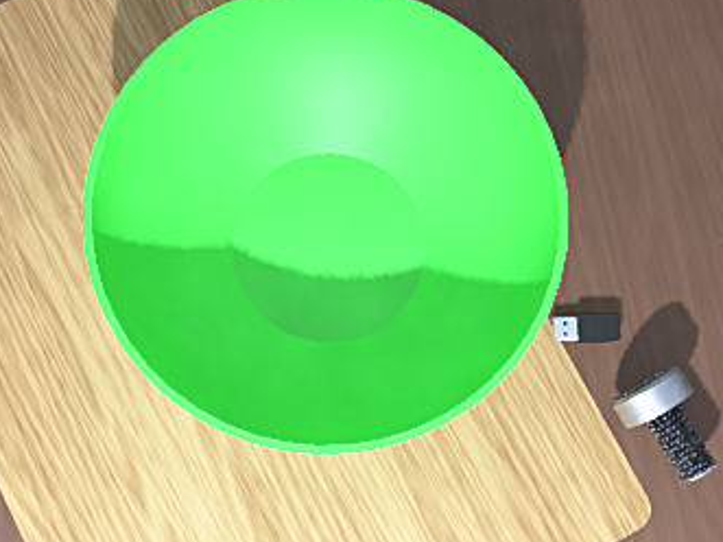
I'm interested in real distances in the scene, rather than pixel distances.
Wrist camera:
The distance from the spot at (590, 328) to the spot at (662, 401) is 0.054 m.
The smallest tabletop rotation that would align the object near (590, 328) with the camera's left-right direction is 2 deg.
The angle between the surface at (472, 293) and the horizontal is 44 deg.
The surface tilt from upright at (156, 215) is 42 deg.
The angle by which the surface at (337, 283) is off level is 0 deg.
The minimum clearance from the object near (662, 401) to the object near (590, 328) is 0.024 m.
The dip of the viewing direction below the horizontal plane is 78 deg.
